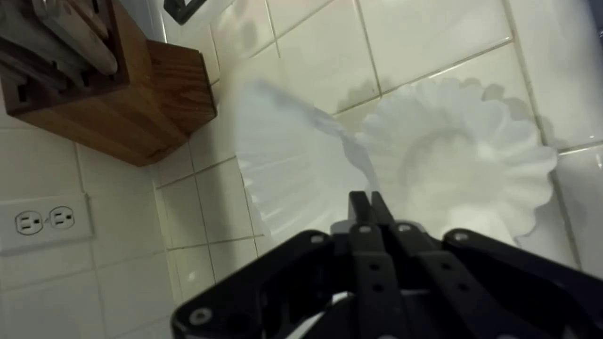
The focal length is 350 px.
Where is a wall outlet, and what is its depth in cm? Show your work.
Pixel: (52, 221)
Edges: (40, 198), (46, 246)
Size in pixels = sqrt((46 - 40)**2 + (246 - 198)**2) = 48 px
True size ~ 7.4 cm
Distance = focal length * true size / size in pixels = 350 * 7.4 / 48 = 54.0 cm
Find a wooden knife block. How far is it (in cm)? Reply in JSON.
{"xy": [169, 103], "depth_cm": 45.1}
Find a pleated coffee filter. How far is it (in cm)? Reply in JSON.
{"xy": [297, 174], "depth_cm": 22.0}
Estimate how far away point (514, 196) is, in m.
0.252
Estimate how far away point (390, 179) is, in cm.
31.7
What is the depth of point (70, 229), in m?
0.543
